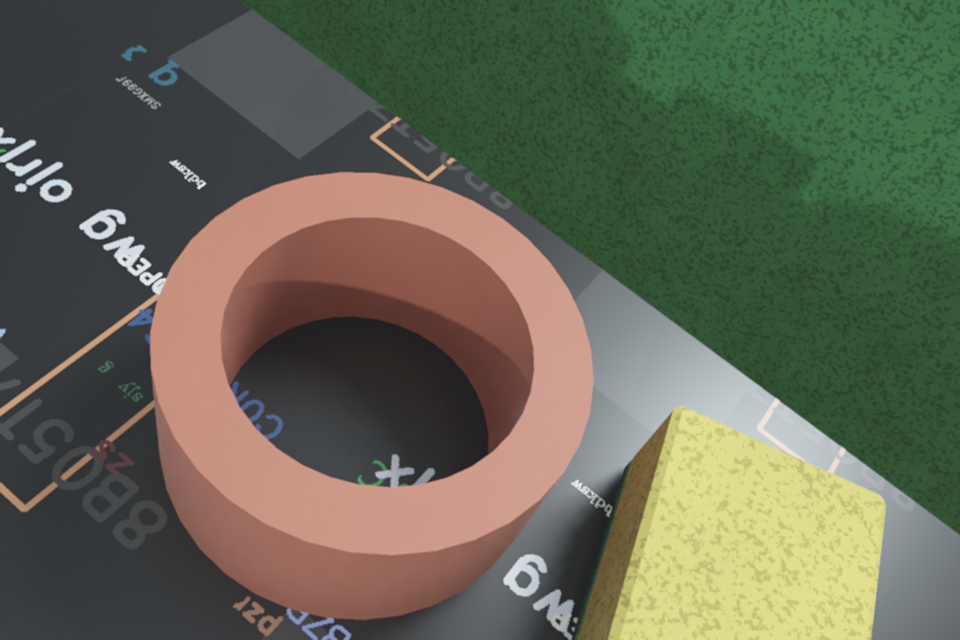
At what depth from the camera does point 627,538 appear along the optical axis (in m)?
0.239

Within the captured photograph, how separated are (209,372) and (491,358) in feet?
0.276

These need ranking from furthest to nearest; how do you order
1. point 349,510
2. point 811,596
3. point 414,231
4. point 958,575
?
point 958,575 → point 414,231 → point 811,596 → point 349,510

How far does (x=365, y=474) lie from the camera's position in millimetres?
263

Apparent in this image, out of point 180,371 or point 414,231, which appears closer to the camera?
point 180,371

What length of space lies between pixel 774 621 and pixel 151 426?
16.6 centimetres

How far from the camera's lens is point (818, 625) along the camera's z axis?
0.740ft

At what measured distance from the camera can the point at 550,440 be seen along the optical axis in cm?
22.7

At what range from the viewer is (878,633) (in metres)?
0.273

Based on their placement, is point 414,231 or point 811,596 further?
point 414,231

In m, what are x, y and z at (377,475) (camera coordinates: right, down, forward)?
(-0.028, 0.043, 0.264)

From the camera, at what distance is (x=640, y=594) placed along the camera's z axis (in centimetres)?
22.0

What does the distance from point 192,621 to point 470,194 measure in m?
0.165

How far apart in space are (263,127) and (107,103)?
0.165 feet

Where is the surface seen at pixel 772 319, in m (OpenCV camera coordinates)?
(0.181, 0.000, 0.590)

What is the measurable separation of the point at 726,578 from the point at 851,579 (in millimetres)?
34

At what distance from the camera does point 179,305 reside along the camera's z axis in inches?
8.80

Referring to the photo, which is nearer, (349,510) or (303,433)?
(349,510)

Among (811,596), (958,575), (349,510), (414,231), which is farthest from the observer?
(958,575)

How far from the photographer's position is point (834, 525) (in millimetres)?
242

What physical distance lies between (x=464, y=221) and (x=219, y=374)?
0.259ft

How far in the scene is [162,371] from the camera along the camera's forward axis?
21.3cm

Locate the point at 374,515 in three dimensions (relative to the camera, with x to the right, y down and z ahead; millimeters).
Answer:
(-23, 42, 207)
